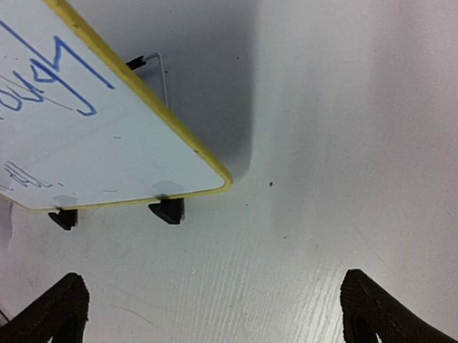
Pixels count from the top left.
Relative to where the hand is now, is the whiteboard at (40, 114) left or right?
Left
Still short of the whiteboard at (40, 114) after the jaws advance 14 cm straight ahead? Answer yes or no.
No
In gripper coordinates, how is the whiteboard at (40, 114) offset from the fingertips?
Left by 11.0 cm / up by 2.1 cm / forward by 10.0 cm
